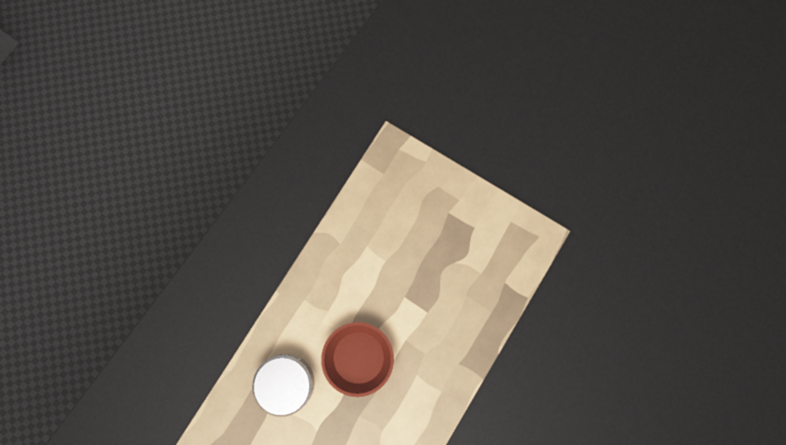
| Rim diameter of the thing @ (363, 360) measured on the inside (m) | 0.096 |
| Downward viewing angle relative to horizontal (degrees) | 81 |
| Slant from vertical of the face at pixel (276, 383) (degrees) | 90 |
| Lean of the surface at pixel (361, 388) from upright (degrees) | 26 |
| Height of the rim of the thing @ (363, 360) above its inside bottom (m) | 0.024 |
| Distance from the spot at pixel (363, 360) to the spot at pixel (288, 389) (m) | 0.115 |
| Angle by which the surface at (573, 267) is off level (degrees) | 0 |
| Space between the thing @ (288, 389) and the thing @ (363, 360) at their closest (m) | 0.018 |
